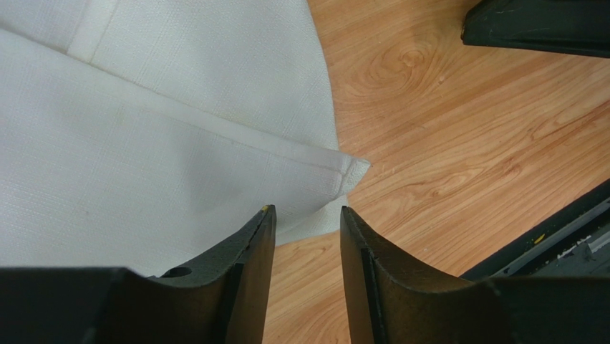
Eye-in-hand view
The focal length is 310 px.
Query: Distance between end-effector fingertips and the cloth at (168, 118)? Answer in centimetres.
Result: 8.3cm
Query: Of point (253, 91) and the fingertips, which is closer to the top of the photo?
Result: point (253, 91)
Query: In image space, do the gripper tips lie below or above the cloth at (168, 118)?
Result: below
